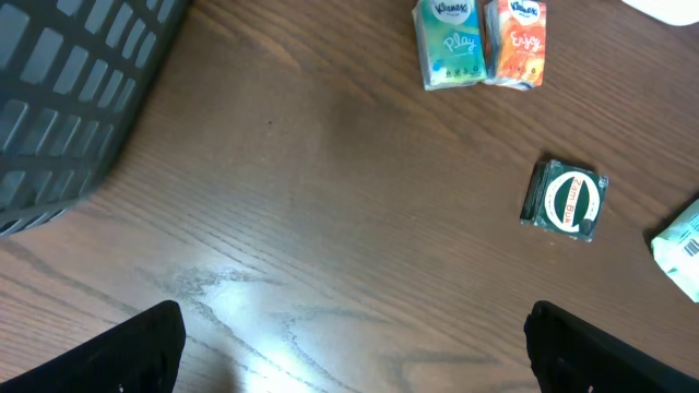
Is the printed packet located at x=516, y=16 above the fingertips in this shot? yes
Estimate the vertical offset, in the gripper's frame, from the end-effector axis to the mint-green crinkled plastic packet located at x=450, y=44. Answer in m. 0.057 m up
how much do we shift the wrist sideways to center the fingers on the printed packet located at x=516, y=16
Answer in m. 0.141 m right
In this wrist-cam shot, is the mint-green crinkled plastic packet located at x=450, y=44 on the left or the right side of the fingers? right
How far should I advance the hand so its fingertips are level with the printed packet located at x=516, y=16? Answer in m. approx. 0.269 m
